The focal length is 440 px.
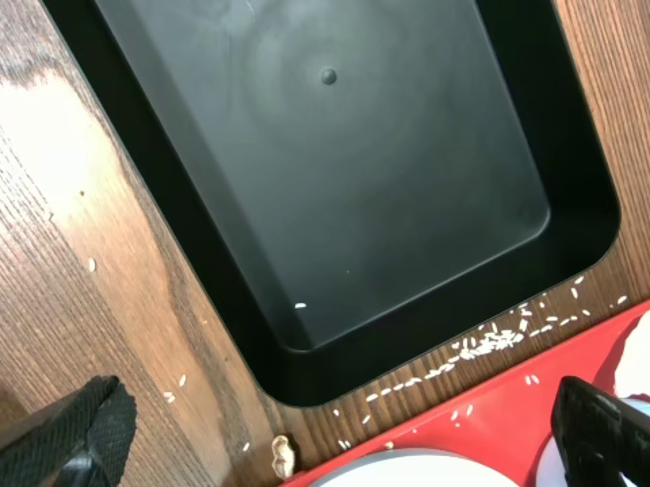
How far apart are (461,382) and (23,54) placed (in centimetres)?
27.8

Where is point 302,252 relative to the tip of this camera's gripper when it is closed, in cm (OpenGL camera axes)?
(-1.4, 2.9, -13.3)

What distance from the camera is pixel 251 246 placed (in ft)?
0.739

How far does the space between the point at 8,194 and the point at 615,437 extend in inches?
9.89

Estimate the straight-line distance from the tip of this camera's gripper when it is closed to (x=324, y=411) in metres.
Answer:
0.164

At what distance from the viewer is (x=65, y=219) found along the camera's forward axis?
21.8 cm

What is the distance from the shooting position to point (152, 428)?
23.9 centimetres

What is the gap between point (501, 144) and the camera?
22.8 cm

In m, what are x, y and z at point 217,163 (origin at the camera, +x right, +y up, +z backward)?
(-0.052, 0.039, -0.217)

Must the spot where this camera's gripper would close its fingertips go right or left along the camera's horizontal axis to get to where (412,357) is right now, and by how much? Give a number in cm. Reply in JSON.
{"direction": "right", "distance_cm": 3.7}

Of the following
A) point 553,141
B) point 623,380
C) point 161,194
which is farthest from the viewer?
point 623,380

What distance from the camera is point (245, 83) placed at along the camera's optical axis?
8.35 inches

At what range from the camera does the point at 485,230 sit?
235 millimetres

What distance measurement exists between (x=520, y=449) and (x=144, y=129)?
10.78 inches

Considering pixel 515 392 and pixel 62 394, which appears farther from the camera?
pixel 515 392

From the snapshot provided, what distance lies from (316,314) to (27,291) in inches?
5.65

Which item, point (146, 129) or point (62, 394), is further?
point (62, 394)

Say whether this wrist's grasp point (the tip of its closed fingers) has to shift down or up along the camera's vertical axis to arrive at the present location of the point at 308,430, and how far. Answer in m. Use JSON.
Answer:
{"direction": "down", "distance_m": 0.072}

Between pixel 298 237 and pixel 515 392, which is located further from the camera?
pixel 515 392

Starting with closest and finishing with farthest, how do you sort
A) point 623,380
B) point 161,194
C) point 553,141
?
point 161,194 → point 553,141 → point 623,380

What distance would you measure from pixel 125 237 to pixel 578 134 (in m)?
0.223

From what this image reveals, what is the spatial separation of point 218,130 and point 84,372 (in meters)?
0.143

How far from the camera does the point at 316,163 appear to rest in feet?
0.726

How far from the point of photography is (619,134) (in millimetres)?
238

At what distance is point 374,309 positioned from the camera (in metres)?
0.237

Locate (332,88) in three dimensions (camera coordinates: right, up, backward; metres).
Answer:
(0.004, 0.076, -0.216)

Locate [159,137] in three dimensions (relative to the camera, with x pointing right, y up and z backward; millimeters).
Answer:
(-78, 50, -209)
